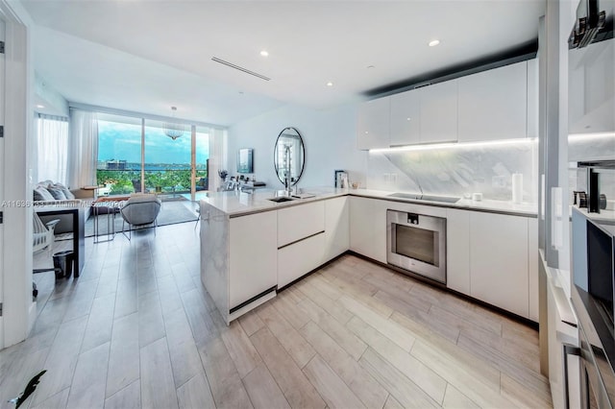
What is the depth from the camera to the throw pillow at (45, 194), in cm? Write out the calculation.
Edges: (34, 197), (54, 197)
Physical span parallel to the image plane ~ 33.0 cm
Span in pixels = 54 - 34 = 20 px
Focal length ~ 220 px
Depth = focal length * physical span / span in pixels = 220 * 33.0 / 20 = 363.0 cm
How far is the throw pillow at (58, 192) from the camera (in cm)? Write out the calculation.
Edges: (51, 186), (62, 200)
Physical span parallel to the image plane ~ 34.3 cm
Span in pixels = sqrt((62 - 51)**2 + (200 - 186)**2) = 18 px
Depth = focal length * physical span / span in pixels = 220 * 34.3 / 18 = 419.2 cm
